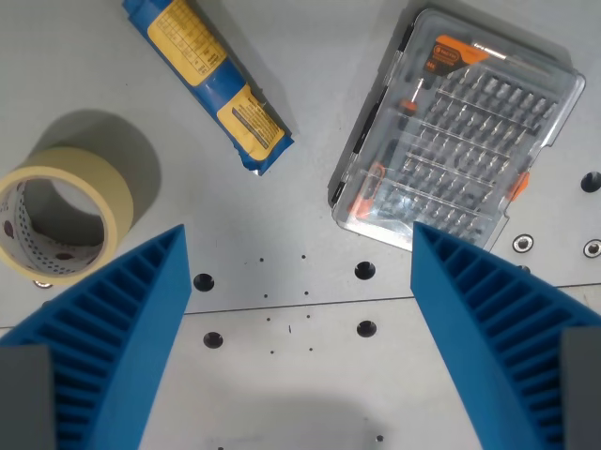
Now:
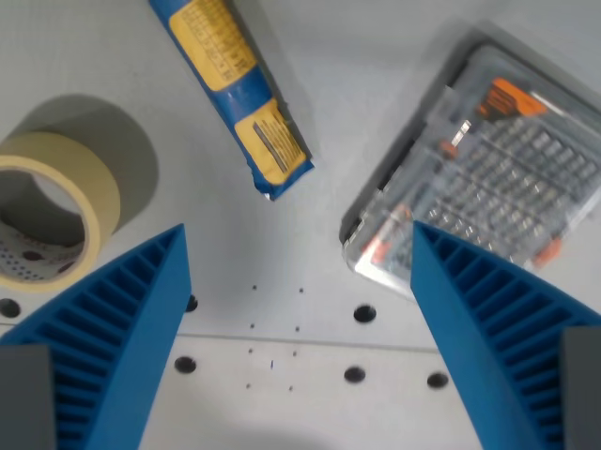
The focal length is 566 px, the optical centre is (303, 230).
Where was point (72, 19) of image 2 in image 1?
[68, 45]
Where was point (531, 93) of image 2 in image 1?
[473, 44]
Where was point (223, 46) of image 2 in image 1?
[195, 45]
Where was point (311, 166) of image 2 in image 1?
[291, 141]
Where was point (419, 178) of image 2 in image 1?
[387, 136]
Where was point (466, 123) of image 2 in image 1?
[421, 80]
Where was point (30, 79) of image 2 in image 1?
[40, 102]
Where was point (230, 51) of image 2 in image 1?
[202, 48]
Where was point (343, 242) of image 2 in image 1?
[331, 205]
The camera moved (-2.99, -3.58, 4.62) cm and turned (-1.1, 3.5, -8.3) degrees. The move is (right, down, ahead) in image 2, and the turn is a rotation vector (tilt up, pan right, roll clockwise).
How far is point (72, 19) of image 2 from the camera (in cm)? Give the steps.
Match in image 1: (68, 45)
Lens distortion: small
Corrected for the turn = (68, 45) rotated by (1.1, -3.5, 8.3) degrees = (56, -8)
Parallax in y = -8 - 19 = -27 px
Pixels from centre = -8 - 230 = -238 px
Depth = (focal length * move down - pixels from centre * move ahead) / parallax = (566 * (-3.58) - (-238) * 4.62) / (-27) = (-2026.28 - (-1099.56)) / (-27) = -926.72 / (-27) = 34.3 cm
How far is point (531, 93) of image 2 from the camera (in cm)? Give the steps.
Match in image 1: (473, 44)
Lens distortion: small
Corrected for the turn = (473, 44) rotated by (1.1, -3.5, 8.3) degrees = (462, 59)
Parallax in x = 462 - 531 = -69 px
Pixels from centre = 462 - 303 = 159 px
Depth = (focal length * move right - pixels from centre * move ahead) / parallax = (566 * (-2.99) - 159 * 4.62) / (-69) = (-1692.34 - 734.58) / (-69) = -2426.92 / (-69) = 35.2 cm
